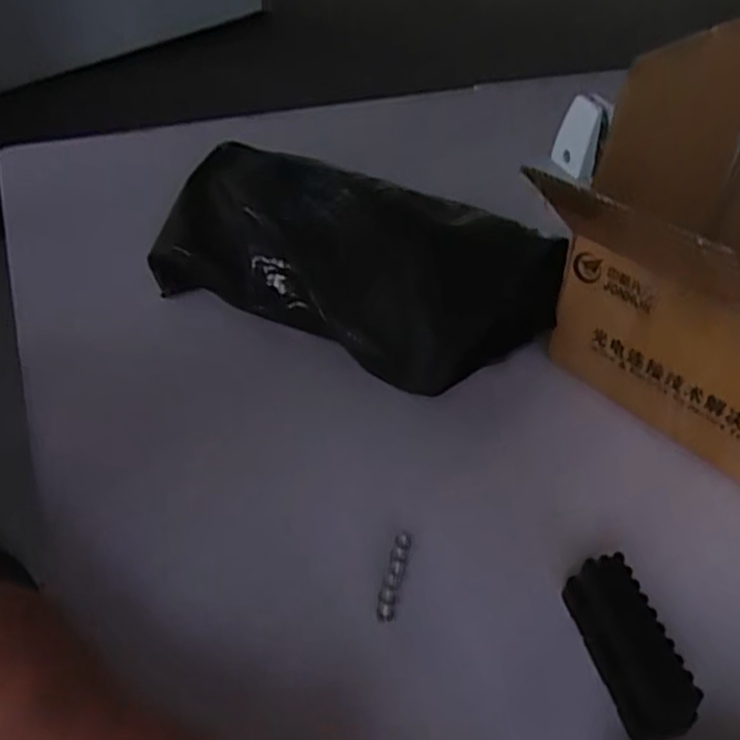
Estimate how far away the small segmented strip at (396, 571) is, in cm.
32.8
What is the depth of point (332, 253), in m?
0.420
